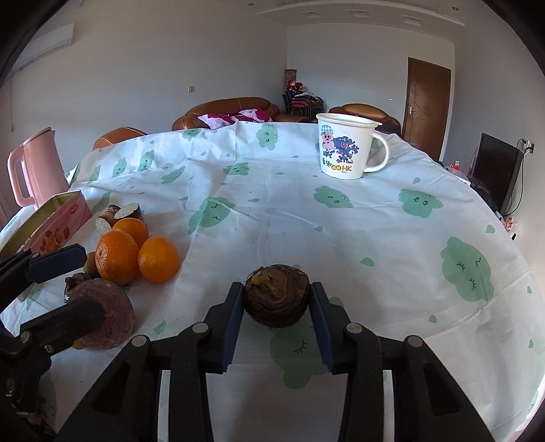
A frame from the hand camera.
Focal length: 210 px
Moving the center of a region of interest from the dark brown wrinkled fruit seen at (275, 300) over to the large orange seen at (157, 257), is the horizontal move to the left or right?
Left.
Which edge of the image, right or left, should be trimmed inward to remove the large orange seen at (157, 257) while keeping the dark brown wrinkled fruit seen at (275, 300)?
Left.
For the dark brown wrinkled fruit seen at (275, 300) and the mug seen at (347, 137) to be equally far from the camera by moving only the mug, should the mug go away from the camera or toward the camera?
Toward the camera.
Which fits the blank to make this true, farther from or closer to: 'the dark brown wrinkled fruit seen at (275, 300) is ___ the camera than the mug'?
Closer to.
